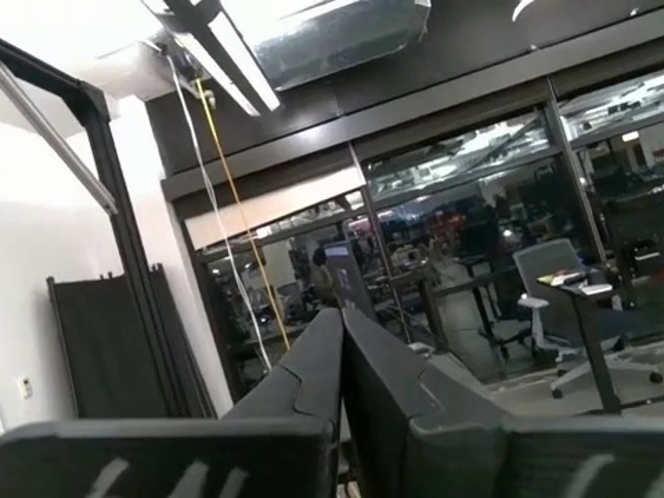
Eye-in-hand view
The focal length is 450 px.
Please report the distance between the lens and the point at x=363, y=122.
394 centimetres
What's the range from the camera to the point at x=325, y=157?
410 centimetres
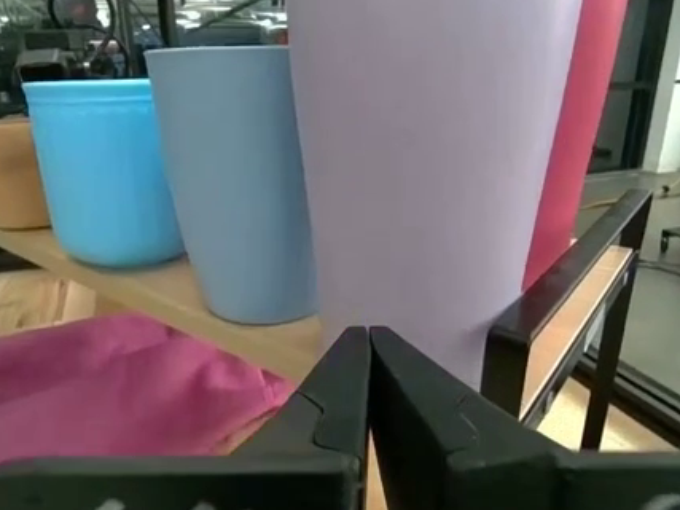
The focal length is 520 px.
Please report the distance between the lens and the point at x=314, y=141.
14 centimetres
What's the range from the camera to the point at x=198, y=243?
20 centimetres
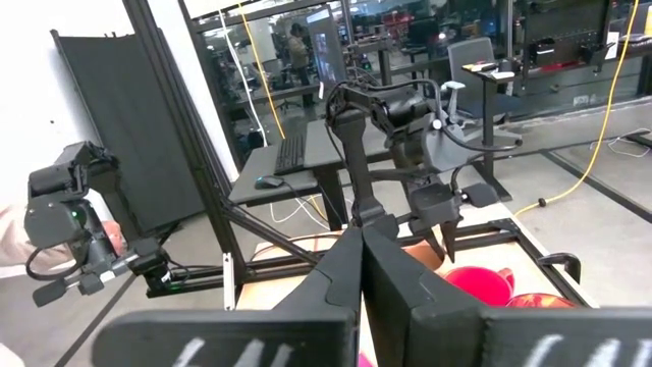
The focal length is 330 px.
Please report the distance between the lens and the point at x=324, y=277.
7 centimetres
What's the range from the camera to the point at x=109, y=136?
280 centimetres
